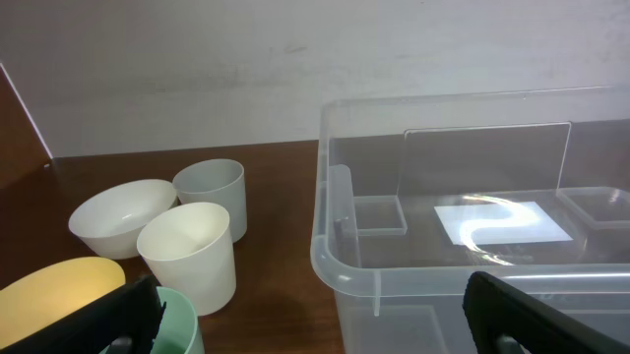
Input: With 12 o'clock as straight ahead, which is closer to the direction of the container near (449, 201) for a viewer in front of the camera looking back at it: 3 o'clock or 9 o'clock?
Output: 9 o'clock
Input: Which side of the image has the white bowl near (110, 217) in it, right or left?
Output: left
